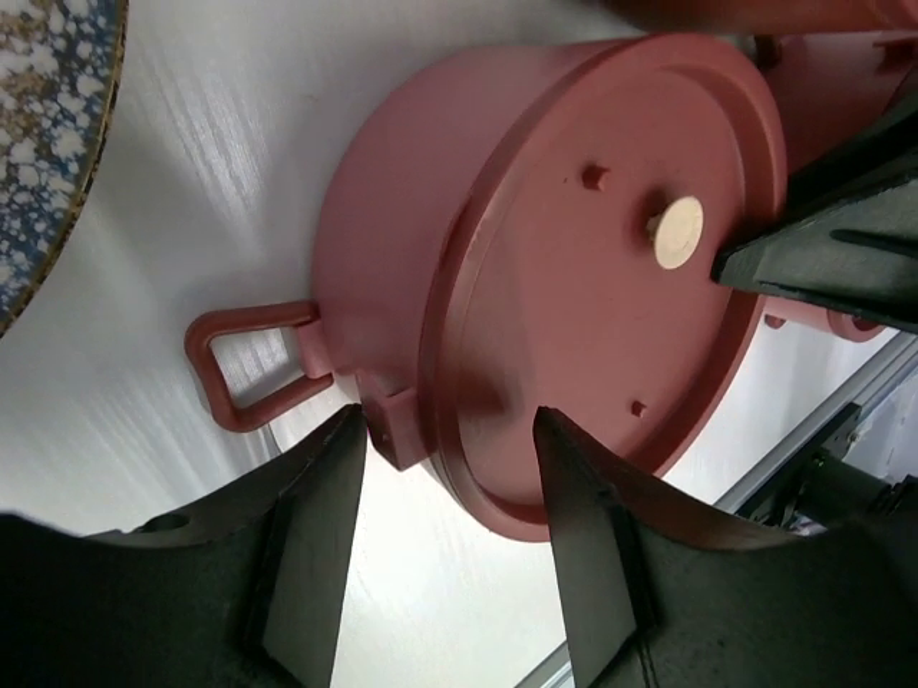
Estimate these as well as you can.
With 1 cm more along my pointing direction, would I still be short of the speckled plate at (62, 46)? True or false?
True
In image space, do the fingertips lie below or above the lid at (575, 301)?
Below
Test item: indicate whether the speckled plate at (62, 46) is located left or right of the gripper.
Left
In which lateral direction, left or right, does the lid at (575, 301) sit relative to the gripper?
Right
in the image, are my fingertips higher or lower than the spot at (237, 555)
Higher
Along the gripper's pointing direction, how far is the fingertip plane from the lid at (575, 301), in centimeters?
2.5 cm
